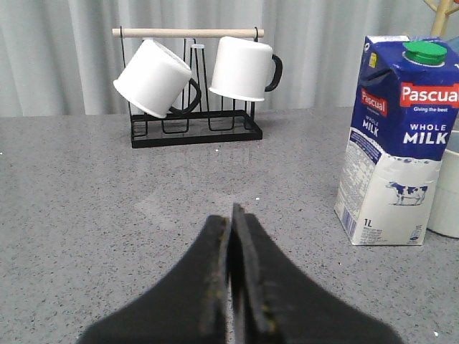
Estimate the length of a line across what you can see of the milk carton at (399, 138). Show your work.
Actual span ~ 20.2 cm
Edges: (380, 244), (417, 41)
Apparent span = sqrt((417 - 380)**2 + (244 - 41)**2) = 206 px
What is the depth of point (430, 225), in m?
0.39
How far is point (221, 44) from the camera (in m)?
0.53
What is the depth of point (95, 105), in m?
0.70
